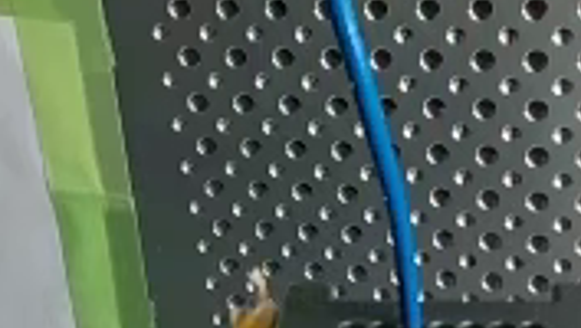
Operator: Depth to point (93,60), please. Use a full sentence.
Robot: Point (93,60) has a depth from the camera of 42.7 cm.
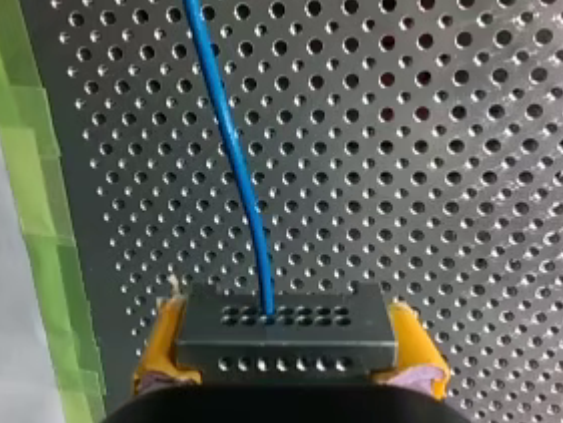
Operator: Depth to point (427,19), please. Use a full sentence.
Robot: Point (427,19) has a depth from the camera of 32.9 cm.
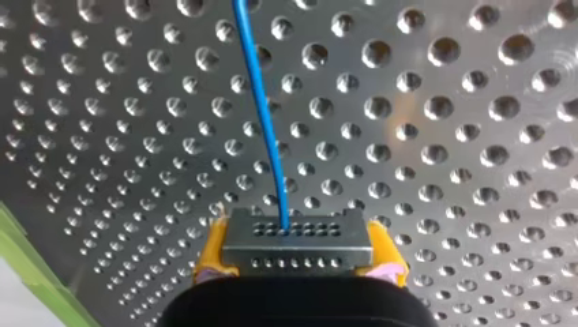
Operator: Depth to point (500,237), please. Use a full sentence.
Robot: Point (500,237) has a depth from the camera of 17.5 cm.
